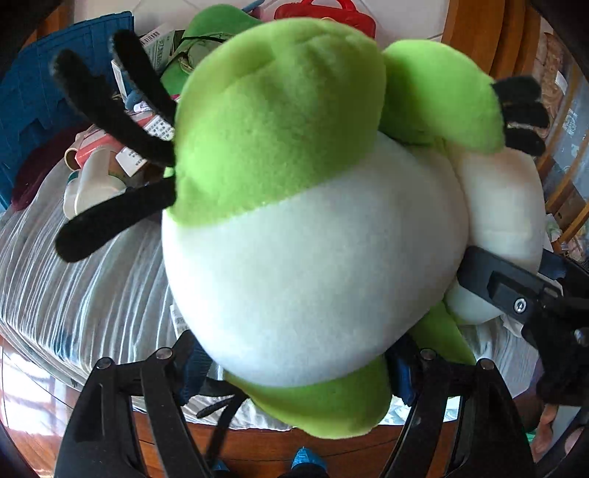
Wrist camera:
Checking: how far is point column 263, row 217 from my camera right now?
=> around 6.1 cm
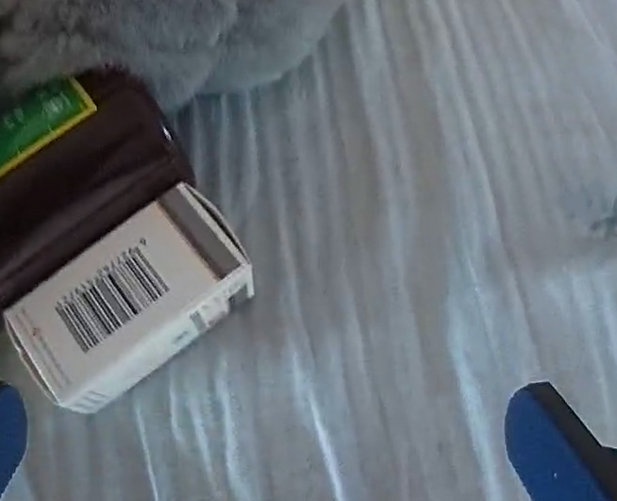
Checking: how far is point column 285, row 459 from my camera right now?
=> around 15.1 cm
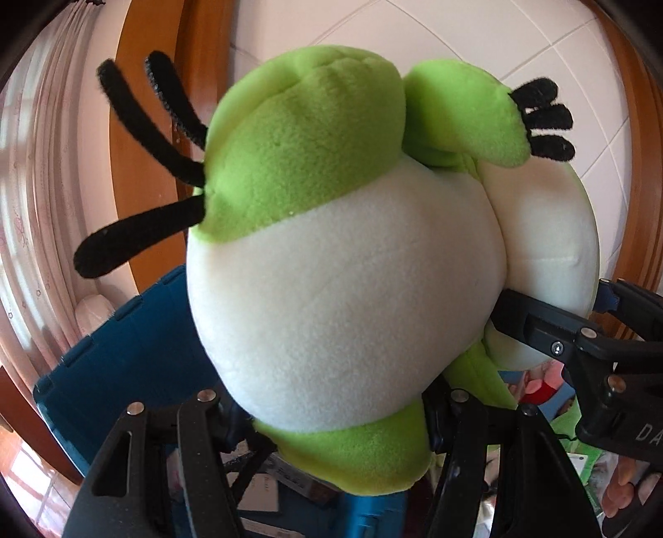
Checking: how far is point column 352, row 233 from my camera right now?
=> around 5.7 cm
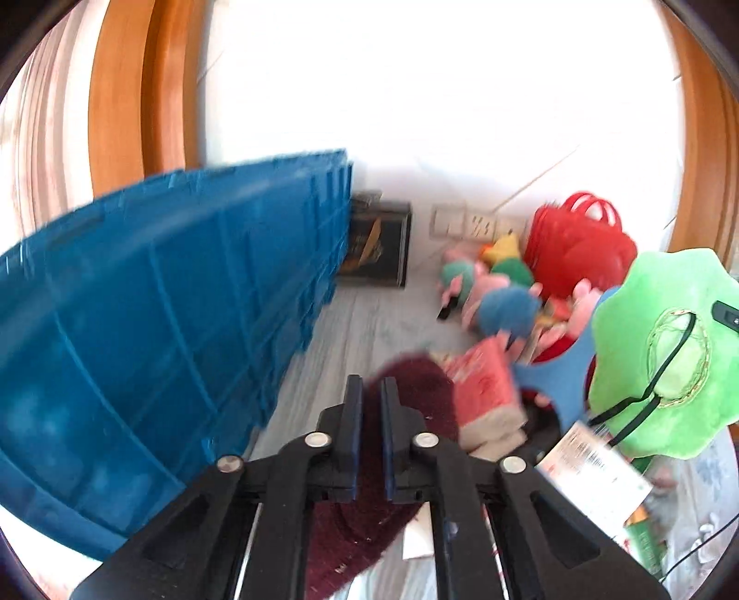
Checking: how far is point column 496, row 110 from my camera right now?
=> around 50.4 cm
